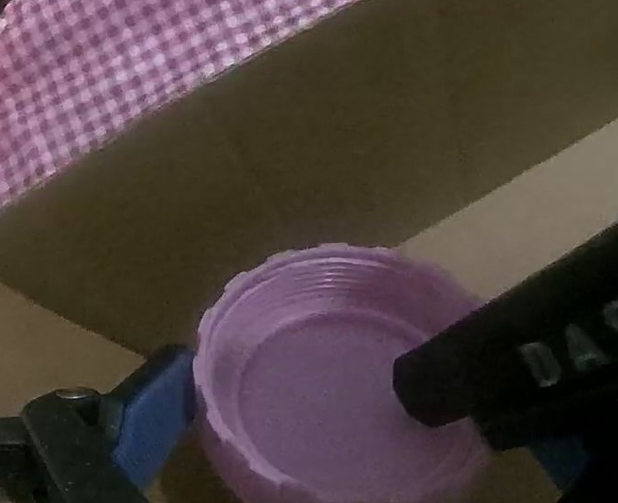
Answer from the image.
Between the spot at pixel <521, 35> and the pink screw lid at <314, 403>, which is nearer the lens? The pink screw lid at <314, 403>
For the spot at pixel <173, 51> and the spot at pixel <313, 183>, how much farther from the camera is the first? 3.8 inches
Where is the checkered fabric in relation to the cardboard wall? Just beyond its top edge
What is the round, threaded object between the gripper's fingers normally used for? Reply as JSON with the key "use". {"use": "closing a jar or container by screwing on"}
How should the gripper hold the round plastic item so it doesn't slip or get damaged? Firmly by the rim, without crushing it
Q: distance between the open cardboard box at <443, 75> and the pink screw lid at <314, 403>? 3.4 inches
